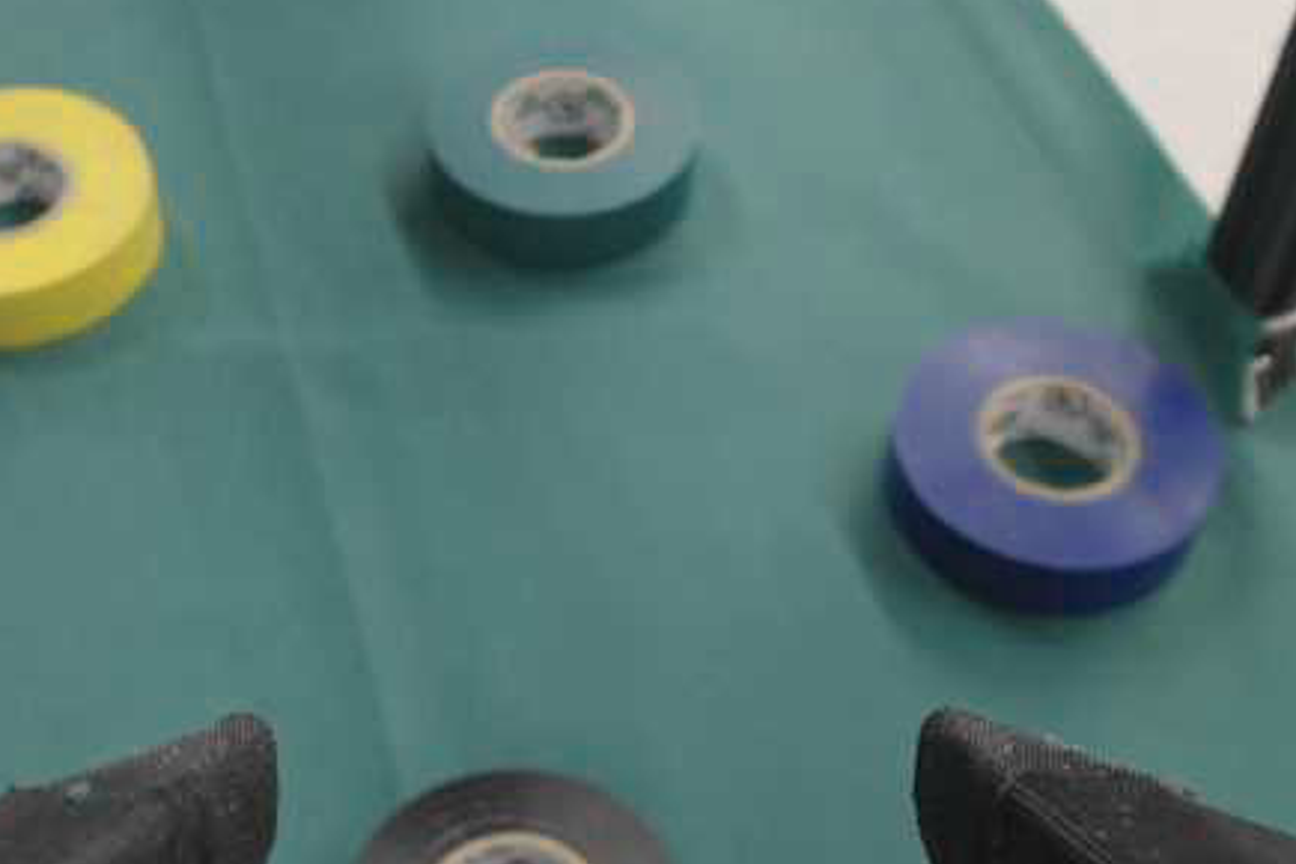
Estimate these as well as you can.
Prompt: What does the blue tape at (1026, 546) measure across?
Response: ~2.9 inches.

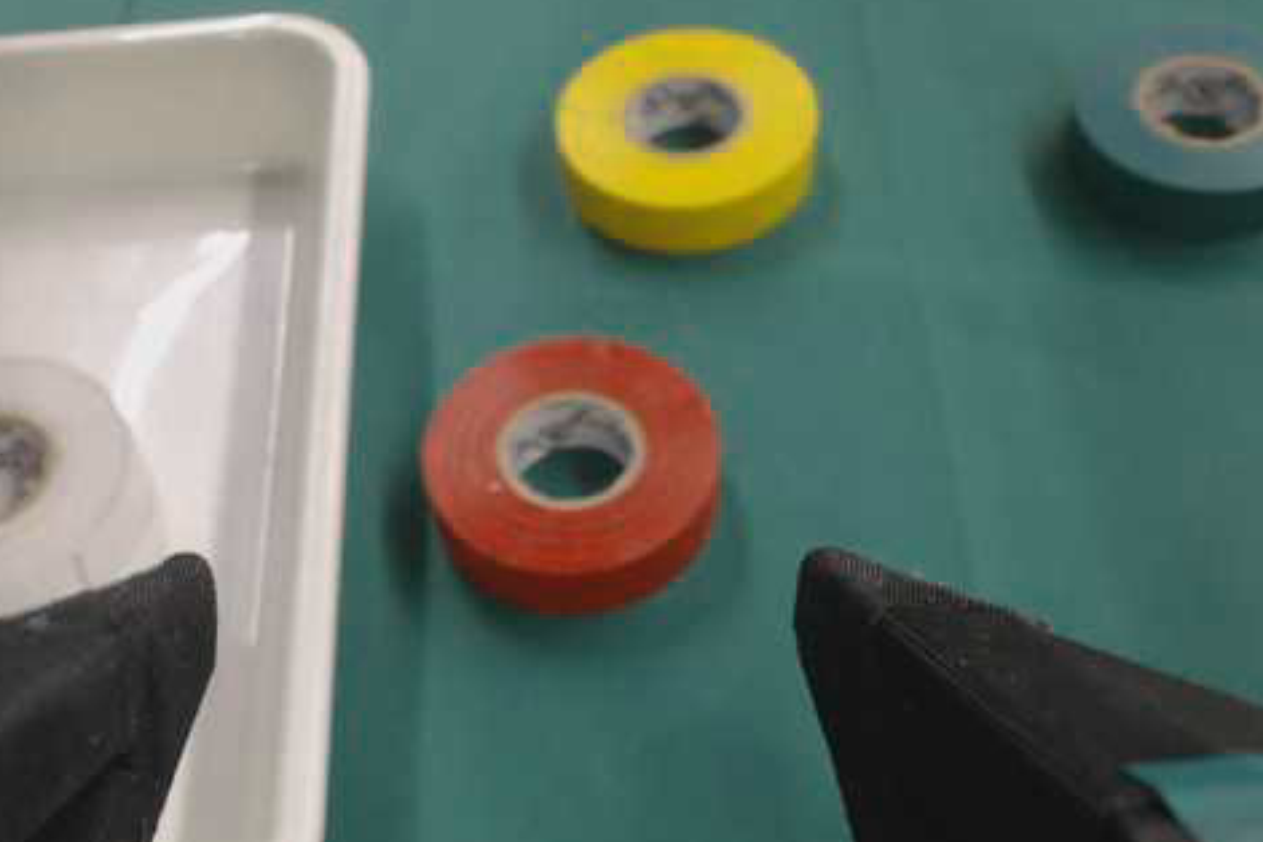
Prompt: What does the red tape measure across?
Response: ~2.8 inches.

